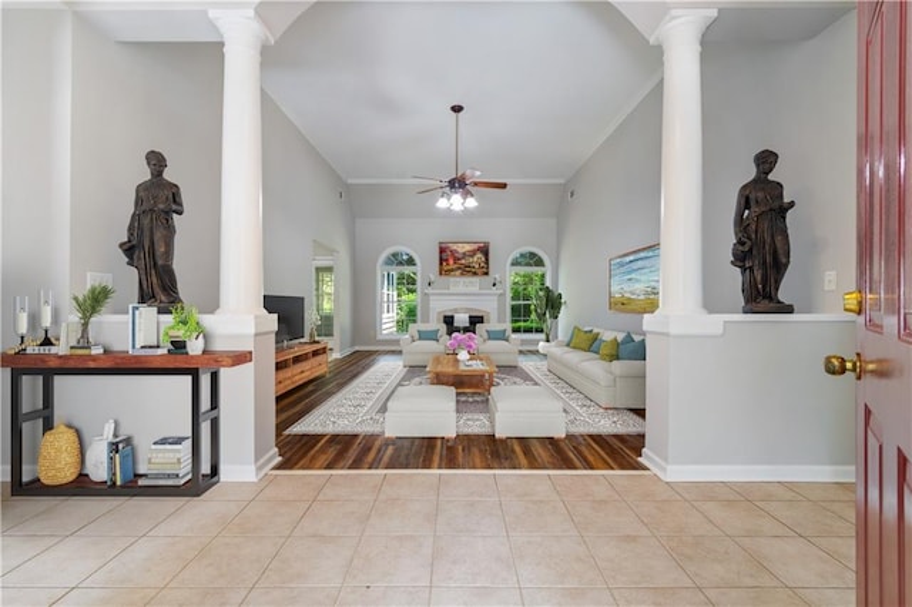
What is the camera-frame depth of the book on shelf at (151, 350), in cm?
255.5
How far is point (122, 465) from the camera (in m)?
2.600
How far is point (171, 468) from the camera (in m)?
2.555
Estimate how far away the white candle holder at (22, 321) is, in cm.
252.0
